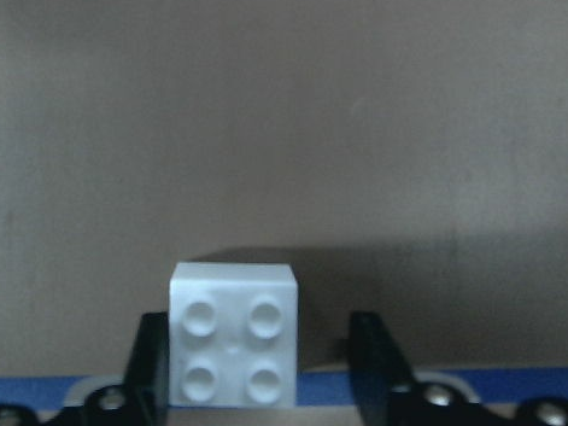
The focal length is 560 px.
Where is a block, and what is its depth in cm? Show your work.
Location: (233, 310)
Opposite edges: (170, 334), (295, 336)
Span in the image = sqrt((295 - 170)^2 + (336 - 334)^2) = 125 px
Physical span: about 3.2 cm
Distance from the camera = focal length * physical span / span in the image = 560 * 3.2 / 125 = 14.3 cm
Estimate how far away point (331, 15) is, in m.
0.157
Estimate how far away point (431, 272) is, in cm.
15.8
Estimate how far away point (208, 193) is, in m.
0.159
